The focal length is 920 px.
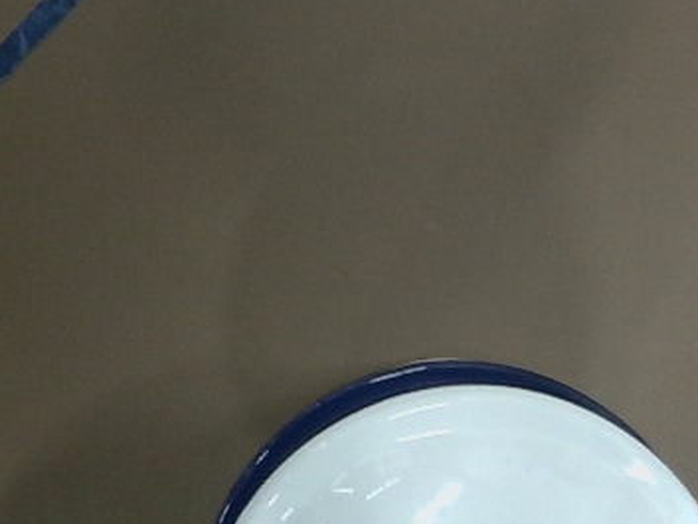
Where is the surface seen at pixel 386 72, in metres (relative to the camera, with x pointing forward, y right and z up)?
(0.293, 0.012, 0.061)

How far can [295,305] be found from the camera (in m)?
0.294

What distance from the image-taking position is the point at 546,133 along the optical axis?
0.288m

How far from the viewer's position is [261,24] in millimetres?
297

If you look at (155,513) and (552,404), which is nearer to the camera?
(552,404)

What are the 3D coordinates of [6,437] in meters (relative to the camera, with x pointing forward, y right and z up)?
(0.299, -0.107, -0.055)

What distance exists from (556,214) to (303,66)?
0.309 ft

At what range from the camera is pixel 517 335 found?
0.287 meters

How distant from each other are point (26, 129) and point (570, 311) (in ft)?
0.600

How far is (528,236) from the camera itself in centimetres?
28.8

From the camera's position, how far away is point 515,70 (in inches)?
11.39

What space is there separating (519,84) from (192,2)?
0.108m

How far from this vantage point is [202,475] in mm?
294

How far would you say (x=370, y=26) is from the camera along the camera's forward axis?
294 mm

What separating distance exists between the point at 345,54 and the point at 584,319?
0.114m

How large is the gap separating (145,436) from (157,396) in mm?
13

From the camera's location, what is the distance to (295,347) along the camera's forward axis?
293 millimetres

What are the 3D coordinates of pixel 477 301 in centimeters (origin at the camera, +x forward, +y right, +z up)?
(28.9, 4.1, -1.3)

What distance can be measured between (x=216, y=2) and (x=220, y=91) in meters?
0.029

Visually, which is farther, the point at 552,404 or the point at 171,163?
the point at 171,163
